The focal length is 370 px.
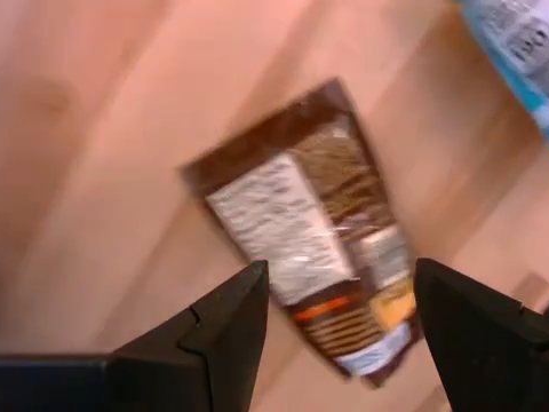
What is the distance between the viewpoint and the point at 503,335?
62 mm

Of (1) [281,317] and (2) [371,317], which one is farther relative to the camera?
(1) [281,317]

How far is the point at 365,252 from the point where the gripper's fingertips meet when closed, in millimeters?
57

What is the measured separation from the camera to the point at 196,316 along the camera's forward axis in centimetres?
7.1

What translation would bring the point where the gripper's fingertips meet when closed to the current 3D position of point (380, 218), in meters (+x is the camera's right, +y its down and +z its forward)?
(0.027, -0.015, 0.055)

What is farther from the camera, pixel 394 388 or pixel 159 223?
pixel 394 388

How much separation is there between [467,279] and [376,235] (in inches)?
3.06

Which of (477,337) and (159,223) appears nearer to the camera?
(477,337)

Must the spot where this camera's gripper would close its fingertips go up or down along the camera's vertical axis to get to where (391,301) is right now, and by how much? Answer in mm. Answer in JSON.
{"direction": "down", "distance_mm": 24}

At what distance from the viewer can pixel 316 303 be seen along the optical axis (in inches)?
6.27

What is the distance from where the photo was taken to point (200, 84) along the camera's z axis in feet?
0.511

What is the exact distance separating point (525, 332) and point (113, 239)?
16.4 cm

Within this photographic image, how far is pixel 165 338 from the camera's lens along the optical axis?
63mm

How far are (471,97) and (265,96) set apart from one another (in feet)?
0.295

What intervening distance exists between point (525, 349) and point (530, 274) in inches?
6.03

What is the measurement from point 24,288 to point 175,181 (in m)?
0.090

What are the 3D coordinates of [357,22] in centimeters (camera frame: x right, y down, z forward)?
(3.4, -7.5, 14.8)

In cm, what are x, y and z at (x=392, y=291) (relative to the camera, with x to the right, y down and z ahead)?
(5.4, 3.9, 16.6)

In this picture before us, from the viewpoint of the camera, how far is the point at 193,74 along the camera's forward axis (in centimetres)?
15.5

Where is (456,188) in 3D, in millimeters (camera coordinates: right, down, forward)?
(86, -8, 167)

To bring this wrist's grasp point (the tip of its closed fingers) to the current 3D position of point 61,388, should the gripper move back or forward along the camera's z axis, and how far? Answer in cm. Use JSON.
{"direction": "back", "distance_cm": 7.1}

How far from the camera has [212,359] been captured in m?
0.061

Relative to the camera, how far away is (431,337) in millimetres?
90

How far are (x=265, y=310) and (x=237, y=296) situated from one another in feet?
0.066

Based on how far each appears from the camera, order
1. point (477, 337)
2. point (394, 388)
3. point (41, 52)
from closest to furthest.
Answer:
1. point (477, 337)
2. point (41, 52)
3. point (394, 388)

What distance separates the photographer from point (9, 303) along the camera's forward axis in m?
0.185

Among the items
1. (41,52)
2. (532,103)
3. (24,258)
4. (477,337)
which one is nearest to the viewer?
(477,337)
